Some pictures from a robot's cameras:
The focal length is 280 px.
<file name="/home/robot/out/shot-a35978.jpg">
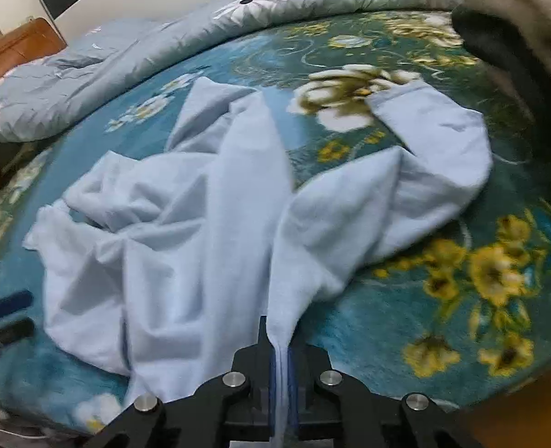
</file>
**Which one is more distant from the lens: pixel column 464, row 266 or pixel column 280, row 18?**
pixel column 280, row 18

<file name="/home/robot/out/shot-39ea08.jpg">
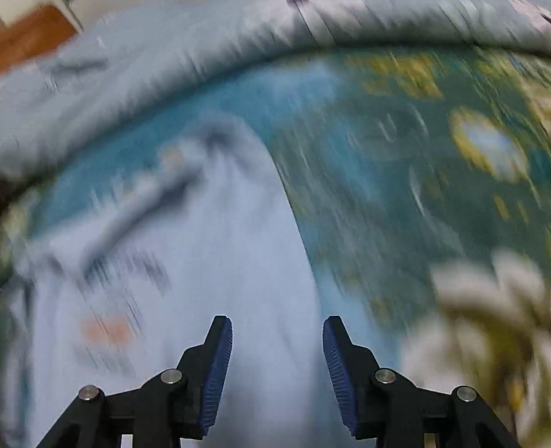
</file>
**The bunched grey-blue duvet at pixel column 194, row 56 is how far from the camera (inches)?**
14.6 inches

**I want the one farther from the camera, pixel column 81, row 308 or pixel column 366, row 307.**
pixel column 81, row 308

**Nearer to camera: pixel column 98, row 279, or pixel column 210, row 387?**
pixel column 210, row 387

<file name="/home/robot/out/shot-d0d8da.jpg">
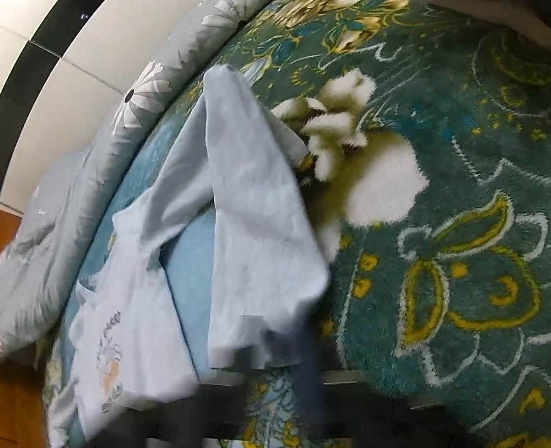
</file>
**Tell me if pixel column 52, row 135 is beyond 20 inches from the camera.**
yes

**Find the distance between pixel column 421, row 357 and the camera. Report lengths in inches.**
3.5 inches

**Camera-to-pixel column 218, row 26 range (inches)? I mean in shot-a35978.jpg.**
20.9 inches

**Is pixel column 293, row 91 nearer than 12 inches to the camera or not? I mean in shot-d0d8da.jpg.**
yes

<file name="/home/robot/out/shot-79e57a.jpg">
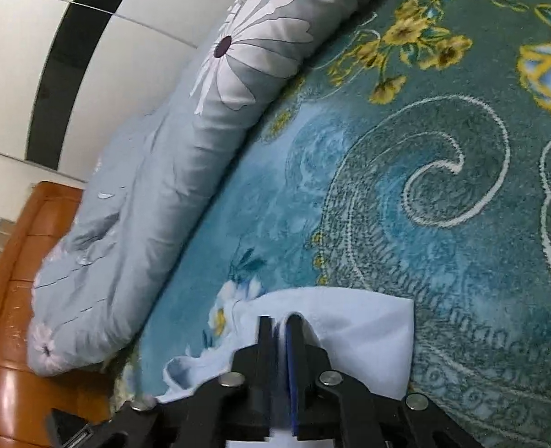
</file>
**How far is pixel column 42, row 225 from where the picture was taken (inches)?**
40.1 inches

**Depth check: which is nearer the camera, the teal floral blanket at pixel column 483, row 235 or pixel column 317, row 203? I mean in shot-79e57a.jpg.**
the teal floral blanket at pixel column 483, row 235

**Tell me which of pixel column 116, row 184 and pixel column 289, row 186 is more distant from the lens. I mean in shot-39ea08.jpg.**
pixel column 116, row 184

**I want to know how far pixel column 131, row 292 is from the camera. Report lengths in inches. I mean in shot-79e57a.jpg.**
17.8 inches

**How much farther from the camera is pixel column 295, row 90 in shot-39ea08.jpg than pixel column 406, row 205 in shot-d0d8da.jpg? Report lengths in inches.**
7.5 inches

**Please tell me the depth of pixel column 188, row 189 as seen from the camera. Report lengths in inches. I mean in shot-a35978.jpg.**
7.5 inches

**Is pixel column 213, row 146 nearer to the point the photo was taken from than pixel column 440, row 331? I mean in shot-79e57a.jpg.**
no

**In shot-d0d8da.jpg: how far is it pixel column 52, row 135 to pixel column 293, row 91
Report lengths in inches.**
71.0 inches

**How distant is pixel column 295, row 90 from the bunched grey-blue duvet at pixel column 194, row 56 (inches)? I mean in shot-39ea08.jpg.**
7.5 inches

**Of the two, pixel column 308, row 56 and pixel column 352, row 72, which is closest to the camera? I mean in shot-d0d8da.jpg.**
pixel column 352, row 72

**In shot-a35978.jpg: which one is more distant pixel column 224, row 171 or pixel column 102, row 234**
pixel column 102, row 234

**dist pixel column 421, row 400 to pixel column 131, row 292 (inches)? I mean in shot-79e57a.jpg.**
19.8 inches

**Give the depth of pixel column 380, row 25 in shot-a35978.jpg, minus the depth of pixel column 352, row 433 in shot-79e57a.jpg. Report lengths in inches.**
14.3 inches

